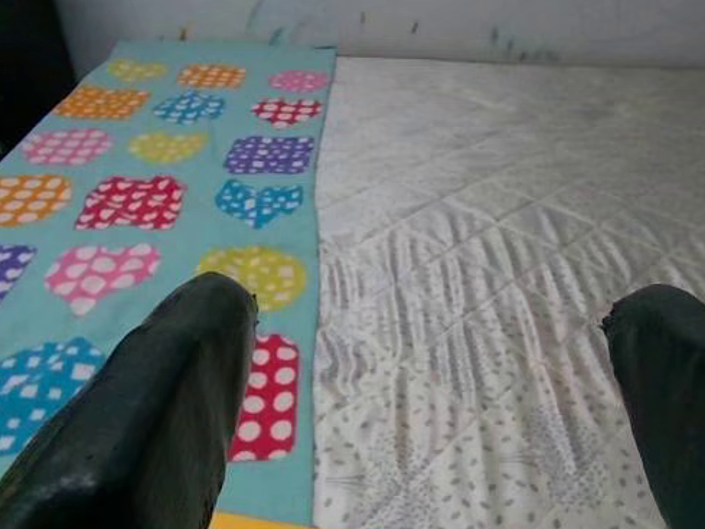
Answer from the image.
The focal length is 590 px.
### Taking depth into account, what's the distance between point 257,225 and point 101,283? Answer in millimetres. No need to be exact. Digits only.
202

### Taking depth into account, what's the distance between point 140,153 and point 470,466? Answer in millimetres. No need to be exact. Digits only.
711

### What is the true 3D distance from point 522,113 to point 234,101? Answer in millimetres. No need to be exact. Digits only.
549

### Identify the one closer to the camera: point 678,375 or point 101,283.
point 678,375

